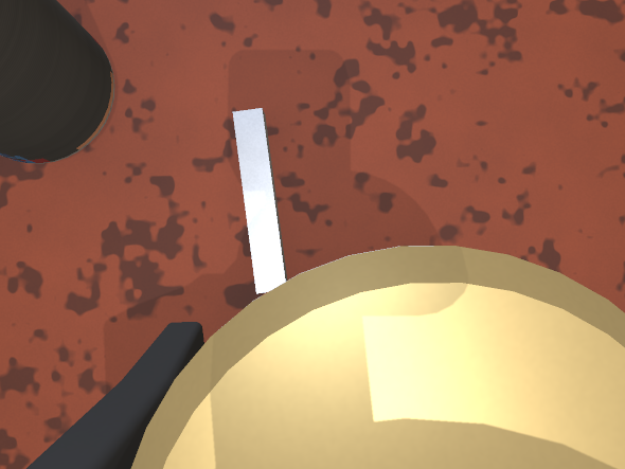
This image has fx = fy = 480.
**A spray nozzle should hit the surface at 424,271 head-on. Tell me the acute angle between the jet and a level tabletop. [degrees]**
45

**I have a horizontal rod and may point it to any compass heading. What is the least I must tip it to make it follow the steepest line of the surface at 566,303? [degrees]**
45

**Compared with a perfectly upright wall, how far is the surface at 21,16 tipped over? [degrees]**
0

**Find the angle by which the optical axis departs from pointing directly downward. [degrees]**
7

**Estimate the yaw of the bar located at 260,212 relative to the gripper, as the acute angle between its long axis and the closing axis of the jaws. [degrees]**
83

